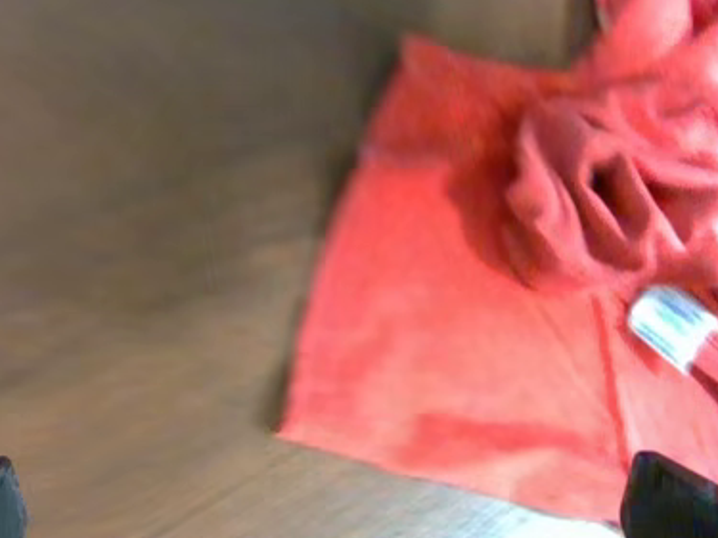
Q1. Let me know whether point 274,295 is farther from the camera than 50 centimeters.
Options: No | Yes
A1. No

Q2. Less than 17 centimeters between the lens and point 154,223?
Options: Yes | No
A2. No

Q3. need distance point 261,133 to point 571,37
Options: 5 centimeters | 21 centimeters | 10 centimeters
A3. 21 centimeters

